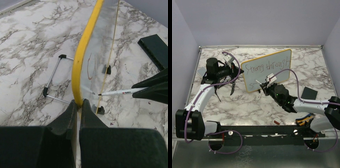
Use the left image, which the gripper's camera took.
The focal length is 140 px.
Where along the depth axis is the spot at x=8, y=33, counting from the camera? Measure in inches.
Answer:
17 in.
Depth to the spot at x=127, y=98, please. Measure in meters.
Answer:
0.42 m.
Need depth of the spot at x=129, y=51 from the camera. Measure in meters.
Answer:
0.52 m.
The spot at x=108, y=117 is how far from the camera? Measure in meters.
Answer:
0.38 m.
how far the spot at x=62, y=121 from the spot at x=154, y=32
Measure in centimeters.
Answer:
68 cm.
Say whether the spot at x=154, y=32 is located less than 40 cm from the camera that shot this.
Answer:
No.
